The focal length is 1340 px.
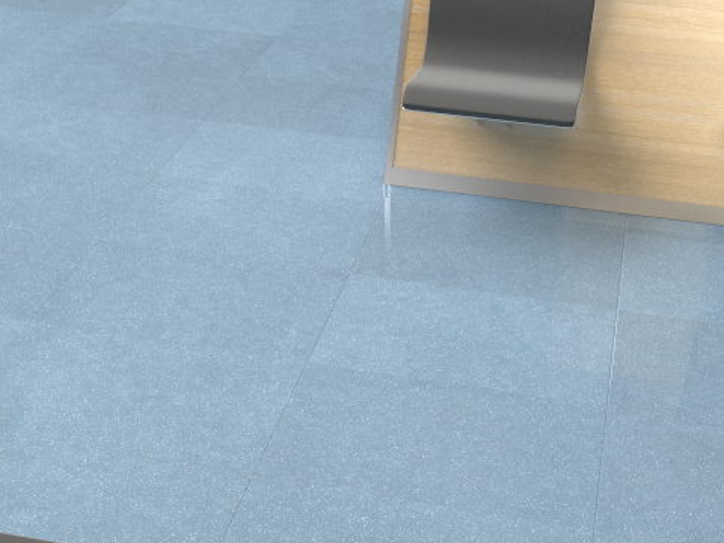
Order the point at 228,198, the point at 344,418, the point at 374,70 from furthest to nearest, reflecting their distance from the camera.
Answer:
the point at 374,70 → the point at 228,198 → the point at 344,418

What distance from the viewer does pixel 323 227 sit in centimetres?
401

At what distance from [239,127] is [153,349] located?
151 centimetres

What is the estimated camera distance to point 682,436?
10.2 feet

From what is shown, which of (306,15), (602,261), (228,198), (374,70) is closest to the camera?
(602,261)

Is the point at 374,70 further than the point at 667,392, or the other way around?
the point at 374,70

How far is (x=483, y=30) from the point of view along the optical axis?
415 cm

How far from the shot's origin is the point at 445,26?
13.7 ft

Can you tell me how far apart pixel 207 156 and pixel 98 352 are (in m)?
1.28

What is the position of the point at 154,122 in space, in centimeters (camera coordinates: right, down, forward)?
(-72, -51, 469)

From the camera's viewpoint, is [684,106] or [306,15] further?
[306,15]

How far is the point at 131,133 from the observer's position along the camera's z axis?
15.1 feet

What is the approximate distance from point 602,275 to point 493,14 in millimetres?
894

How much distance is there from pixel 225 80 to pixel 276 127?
499mm

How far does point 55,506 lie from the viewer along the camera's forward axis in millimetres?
2761

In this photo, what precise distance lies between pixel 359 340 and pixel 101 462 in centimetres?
81

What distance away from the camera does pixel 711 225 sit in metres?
4.13

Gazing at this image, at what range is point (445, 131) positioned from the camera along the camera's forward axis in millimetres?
4255

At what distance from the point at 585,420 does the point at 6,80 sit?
2822mm

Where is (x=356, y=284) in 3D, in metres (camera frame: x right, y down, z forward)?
(-0.01, 0.04, 3.69)

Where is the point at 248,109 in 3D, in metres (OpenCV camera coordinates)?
(-0.41, -0.58, 4.84)

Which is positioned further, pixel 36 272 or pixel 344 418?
pixel 36 272

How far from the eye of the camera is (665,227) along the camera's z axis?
13.5ft
